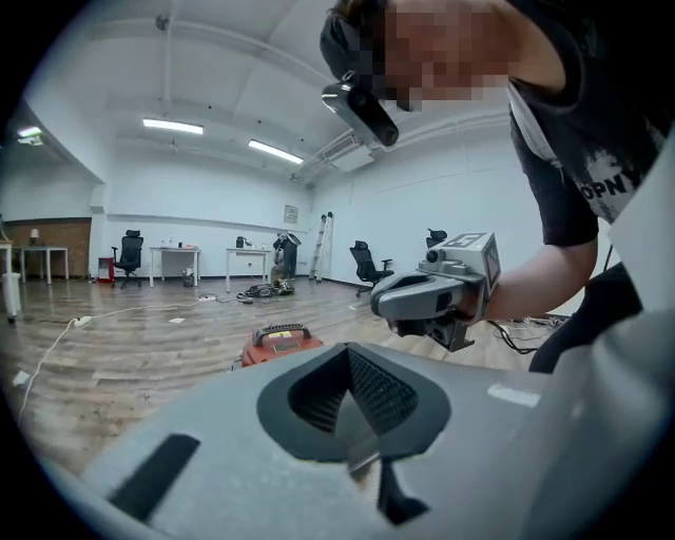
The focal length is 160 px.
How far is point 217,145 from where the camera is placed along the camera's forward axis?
8.748ft

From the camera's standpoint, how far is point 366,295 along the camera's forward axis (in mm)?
2889

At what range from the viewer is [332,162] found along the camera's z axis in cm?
329.1

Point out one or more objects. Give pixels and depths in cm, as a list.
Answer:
- ladder [323,244]: 431.6 cm
- red vacuum cleaner [277,343]: 38.1 cm

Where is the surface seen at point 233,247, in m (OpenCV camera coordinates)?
(-2.948, -0.546, 3.763)

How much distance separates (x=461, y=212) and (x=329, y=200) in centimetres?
338.3

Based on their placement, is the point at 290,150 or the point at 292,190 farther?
the point at 292,190

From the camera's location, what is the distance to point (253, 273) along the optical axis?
4.23 metres

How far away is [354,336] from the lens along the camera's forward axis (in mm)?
1317

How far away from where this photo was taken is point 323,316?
175.1 centimetres

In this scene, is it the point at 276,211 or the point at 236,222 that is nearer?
the point at 236,222

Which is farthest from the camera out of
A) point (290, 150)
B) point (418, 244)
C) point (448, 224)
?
point (290, 150)

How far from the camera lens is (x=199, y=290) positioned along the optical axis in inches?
88.88

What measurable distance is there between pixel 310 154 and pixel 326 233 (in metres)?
2.14

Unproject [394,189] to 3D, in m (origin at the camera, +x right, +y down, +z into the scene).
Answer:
(1.042, -1.576, 2.915)

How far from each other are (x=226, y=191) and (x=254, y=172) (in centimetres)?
98.4

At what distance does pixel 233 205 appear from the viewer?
3.58 m

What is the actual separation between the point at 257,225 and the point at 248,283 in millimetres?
1735
